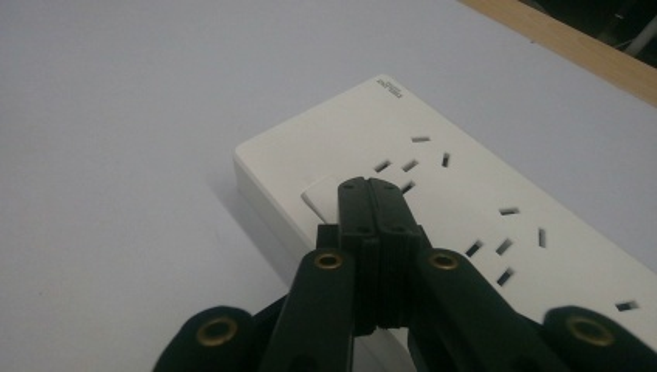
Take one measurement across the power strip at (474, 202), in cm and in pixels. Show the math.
True size ~ 13.7 cm
Edge pixels: (246, 141), (601, 236)
Size in the image = sqrt((601 - 246)**2 + (236 - 141)**2) = 367 px
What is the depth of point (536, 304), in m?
0.104
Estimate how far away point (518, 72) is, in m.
0.224
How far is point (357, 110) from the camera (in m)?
0.150
